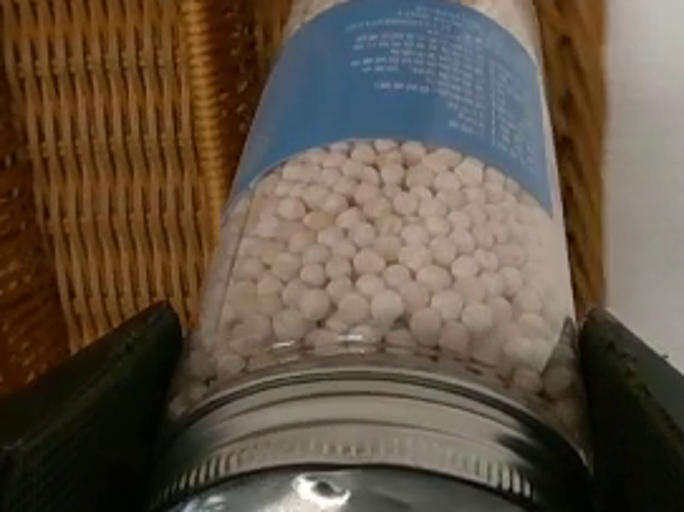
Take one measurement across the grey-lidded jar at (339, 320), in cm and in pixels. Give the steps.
Real span: about 4.8 cm
Edges: (200, 320), (571, 320)
Span in the image = 571 - 200 = 371 px
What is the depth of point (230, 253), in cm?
13.4
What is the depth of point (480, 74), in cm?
16.1
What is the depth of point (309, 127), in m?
0.148
